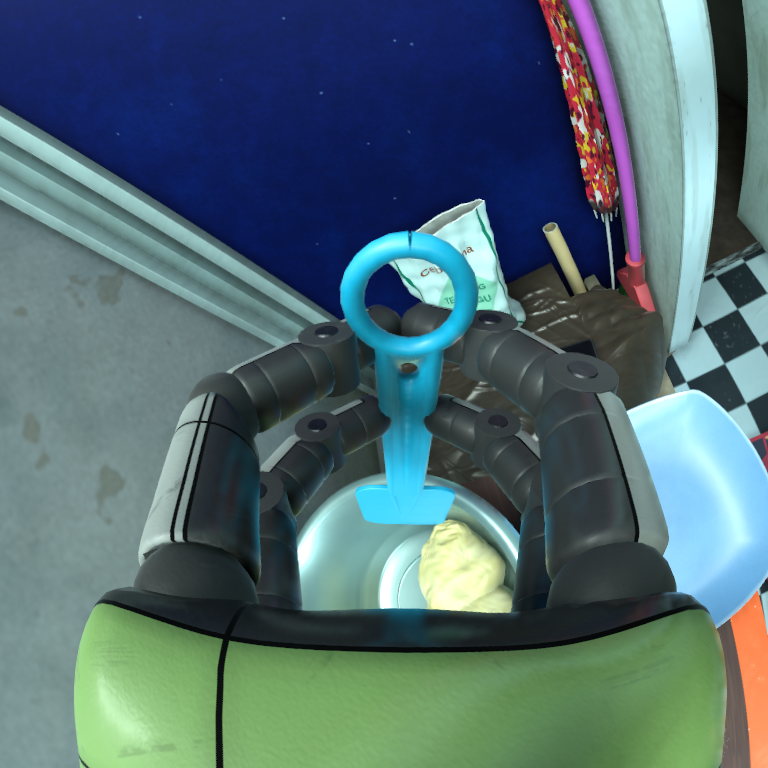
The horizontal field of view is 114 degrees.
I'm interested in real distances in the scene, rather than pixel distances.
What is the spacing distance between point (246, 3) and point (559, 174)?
481 millimetres

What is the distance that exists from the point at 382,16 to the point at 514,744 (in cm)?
48.8

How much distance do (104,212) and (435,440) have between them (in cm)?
63.8

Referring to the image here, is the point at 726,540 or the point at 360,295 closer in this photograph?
the point at 360,295

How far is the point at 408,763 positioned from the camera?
1.9 centimetres

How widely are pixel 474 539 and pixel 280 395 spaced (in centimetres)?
36.3

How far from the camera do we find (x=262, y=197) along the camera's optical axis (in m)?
0.47

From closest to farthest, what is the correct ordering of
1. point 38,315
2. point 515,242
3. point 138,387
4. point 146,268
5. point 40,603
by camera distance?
1. point 40,603
2. point 38,315
3. point 138,387
4. point 146,268
5. point 515,242

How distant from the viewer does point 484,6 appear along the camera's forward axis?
26.6cm

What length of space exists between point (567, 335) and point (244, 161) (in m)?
0.56

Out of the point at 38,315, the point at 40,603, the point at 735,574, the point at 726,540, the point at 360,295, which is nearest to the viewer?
the point at 360,295

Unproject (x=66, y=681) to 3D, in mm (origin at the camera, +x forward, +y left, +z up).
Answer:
(185, 285, -267)

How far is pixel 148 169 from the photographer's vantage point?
0.38 metres

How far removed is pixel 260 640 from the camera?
0.100 feet

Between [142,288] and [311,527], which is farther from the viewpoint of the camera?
[142,288]

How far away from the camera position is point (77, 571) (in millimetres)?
252

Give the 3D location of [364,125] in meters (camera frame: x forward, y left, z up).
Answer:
(0.398, 0.024, 0.316)

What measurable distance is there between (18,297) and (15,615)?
324 mm

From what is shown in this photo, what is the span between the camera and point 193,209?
455 millimetres

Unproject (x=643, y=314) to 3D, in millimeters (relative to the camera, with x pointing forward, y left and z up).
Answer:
(553, -447, 120)

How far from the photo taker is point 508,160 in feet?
1.51

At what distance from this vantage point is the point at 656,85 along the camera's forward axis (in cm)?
21.8

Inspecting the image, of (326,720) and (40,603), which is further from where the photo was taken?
(40,603)
